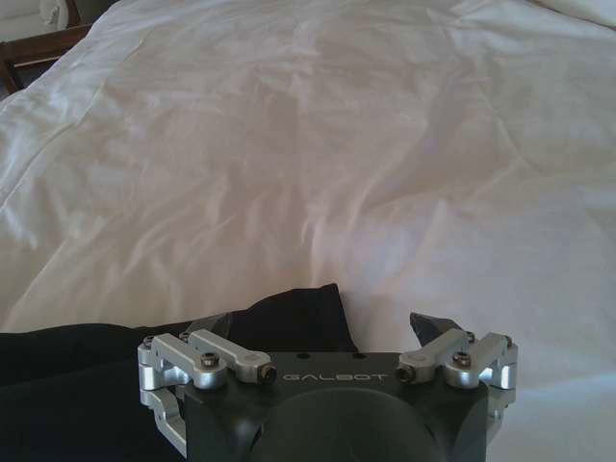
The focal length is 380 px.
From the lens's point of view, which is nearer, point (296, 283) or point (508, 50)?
point (296, 283)

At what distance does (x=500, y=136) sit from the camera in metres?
0.433

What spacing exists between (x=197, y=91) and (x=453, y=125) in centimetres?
42.3

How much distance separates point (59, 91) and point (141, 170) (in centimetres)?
49.8

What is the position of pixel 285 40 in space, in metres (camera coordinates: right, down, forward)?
(-0.035, -0.377, 0.728)

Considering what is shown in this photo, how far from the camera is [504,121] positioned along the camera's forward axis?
44.8cm

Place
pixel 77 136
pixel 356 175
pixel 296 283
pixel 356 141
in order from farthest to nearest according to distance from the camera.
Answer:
pixel 77 136
pixel 356 141
pixel 356 175
pixel 296 283

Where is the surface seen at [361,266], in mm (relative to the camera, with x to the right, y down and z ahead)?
(51, 27, 329)

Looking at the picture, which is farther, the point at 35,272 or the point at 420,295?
the point at 35,272

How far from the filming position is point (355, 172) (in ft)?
1.415

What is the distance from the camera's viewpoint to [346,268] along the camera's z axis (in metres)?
0.333

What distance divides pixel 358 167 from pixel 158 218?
23.6 centimetres

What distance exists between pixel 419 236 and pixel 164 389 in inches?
9.68

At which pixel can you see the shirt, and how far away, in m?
(299,312), 0.299 m

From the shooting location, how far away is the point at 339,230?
1.195ft

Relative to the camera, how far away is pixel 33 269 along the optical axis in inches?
15.80

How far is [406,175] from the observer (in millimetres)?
409

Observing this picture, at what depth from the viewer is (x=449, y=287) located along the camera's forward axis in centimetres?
29.2
